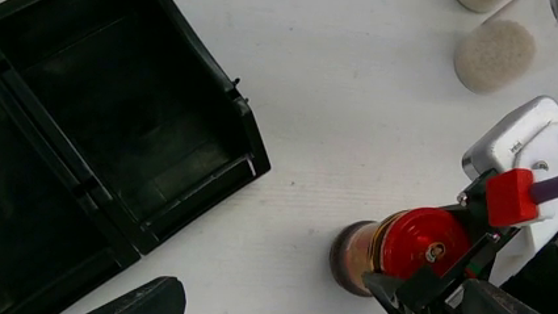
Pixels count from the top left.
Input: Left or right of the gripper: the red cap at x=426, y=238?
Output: Right
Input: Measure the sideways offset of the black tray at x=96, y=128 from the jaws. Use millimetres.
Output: Left: 187 mm
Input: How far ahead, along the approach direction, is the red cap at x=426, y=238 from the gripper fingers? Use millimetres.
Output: 127 mm
